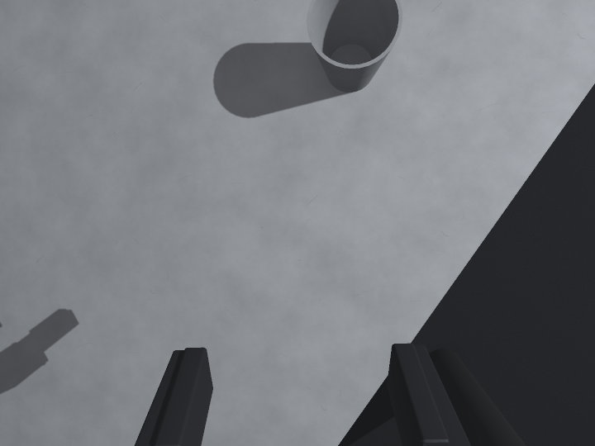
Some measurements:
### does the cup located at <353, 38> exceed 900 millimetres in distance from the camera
No

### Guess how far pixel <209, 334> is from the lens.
About 464 millimetres

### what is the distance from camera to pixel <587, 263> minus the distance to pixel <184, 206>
About 530 millimetres

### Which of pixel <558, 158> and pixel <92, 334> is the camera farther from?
Pixel <558, 158>

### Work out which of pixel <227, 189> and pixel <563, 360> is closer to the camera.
Pixel <227, 189>

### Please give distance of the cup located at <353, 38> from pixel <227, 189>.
About 212 millimetres

